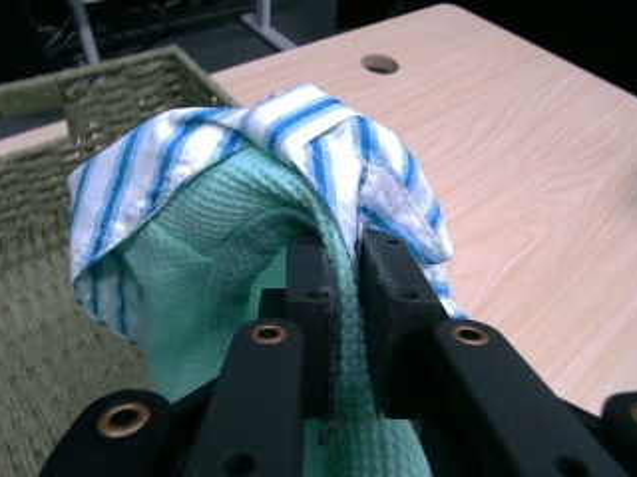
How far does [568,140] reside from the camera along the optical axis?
499 mm

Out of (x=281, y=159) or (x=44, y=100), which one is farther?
(x=44, y=100)

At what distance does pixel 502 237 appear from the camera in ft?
1.272

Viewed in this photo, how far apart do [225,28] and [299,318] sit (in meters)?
2.138

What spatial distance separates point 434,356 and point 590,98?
0.625 metres

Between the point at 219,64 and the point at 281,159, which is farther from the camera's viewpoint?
the point at 219,64

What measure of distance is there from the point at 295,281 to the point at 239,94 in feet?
1.438

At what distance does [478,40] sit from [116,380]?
63.4 centimetres

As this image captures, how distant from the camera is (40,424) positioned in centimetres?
24.3

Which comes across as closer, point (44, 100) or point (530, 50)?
point (44, 100)

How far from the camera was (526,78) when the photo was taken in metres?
0.576

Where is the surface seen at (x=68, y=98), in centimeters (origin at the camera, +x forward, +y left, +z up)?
(28.0, 16.6, 9.3)

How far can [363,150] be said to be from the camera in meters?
0.123

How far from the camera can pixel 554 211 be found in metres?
0.419

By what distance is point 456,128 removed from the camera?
19.18 inches

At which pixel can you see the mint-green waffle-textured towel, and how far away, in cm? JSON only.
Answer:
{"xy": [212, 259], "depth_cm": 12.7}

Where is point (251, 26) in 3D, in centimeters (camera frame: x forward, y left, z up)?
(194.0, 30.3, 95.9)

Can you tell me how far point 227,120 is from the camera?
12.6 cm
